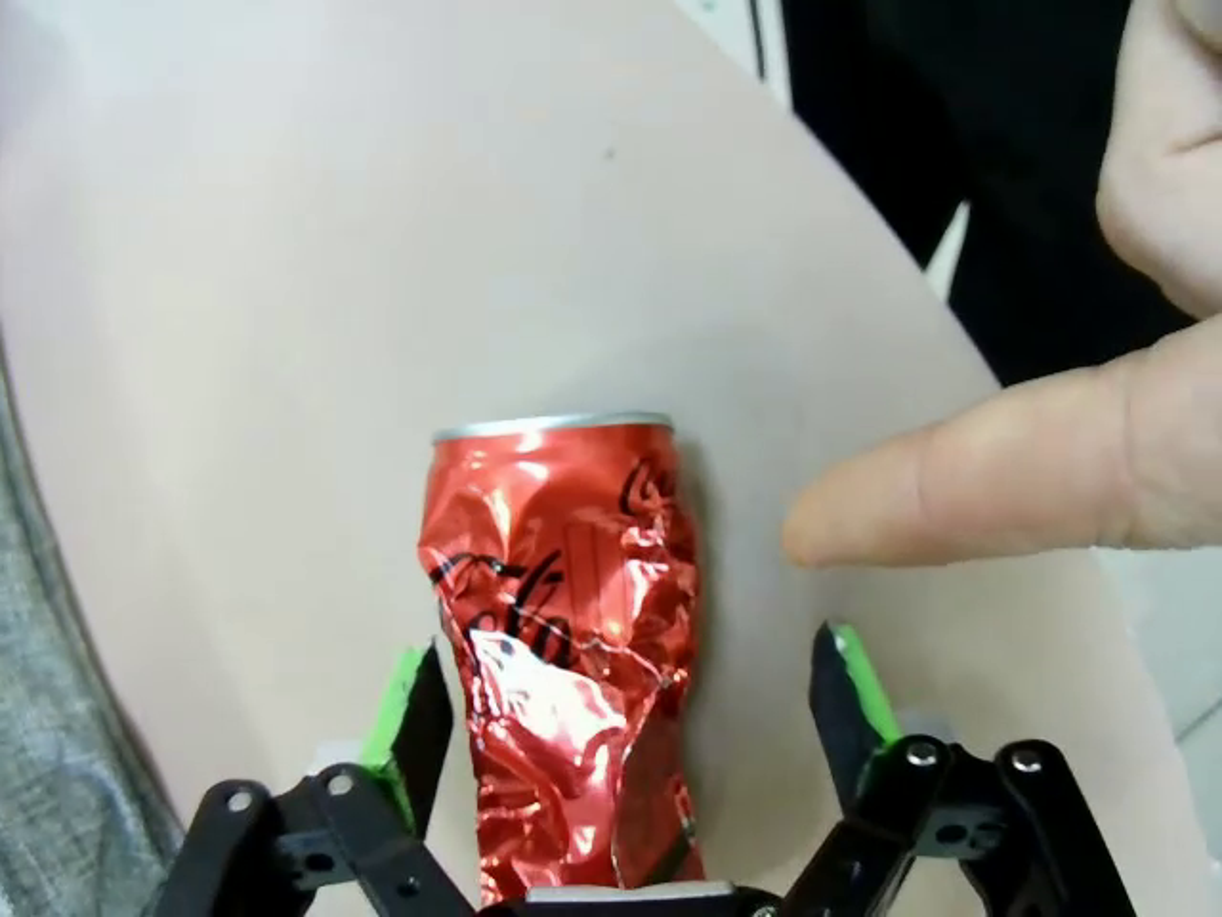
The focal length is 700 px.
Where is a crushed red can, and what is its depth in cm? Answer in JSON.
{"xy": [564, 612], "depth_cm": 12.1}
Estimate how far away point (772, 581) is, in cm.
15.7
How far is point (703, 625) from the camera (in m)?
0.160
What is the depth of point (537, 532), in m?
0.119
